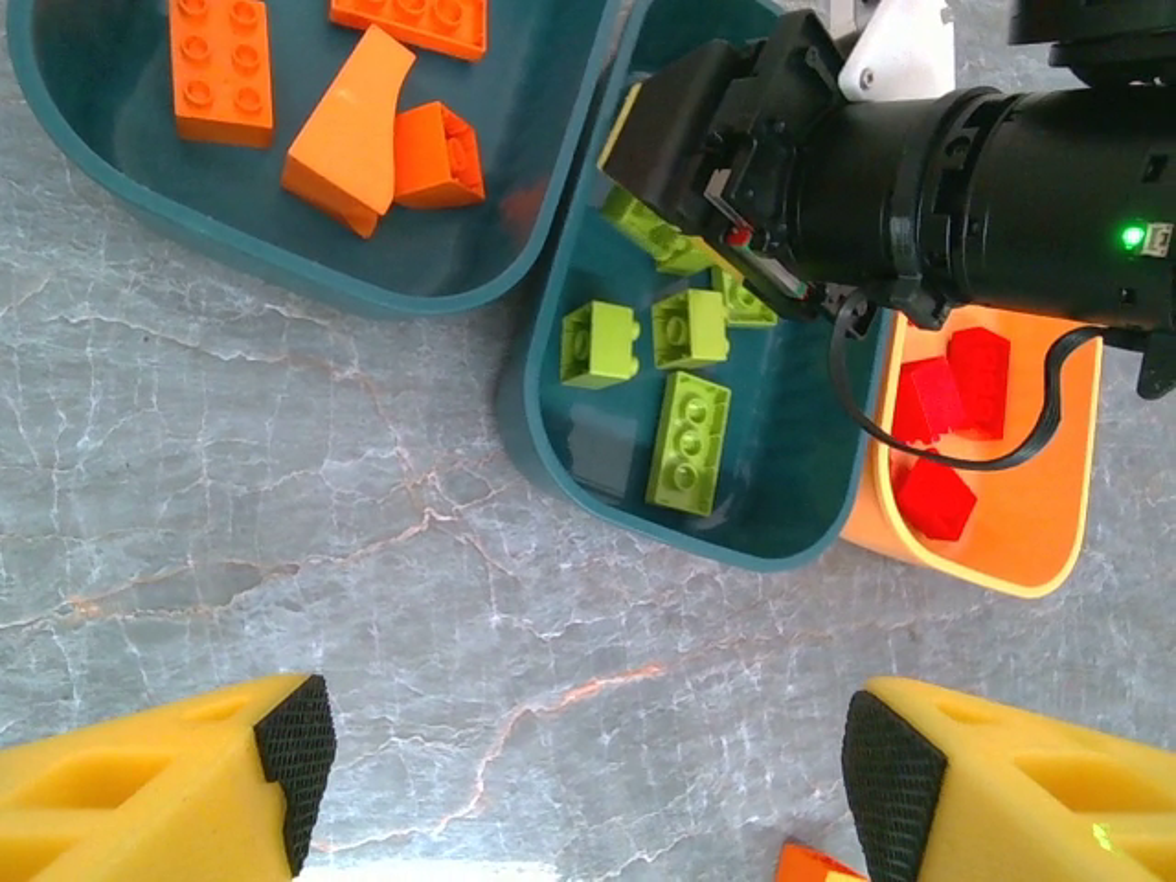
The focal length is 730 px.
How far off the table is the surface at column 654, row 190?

10.5 cm

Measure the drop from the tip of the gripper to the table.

21.2 cm

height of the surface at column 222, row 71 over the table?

2.3 cm

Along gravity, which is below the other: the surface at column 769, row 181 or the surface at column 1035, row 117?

The surface at column 769, row 181

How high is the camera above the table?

29.8 cm

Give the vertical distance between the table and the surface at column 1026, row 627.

0.0 cm

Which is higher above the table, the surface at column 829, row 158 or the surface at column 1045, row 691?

The surface at column 829, row 158

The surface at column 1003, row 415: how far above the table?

2.6 cm

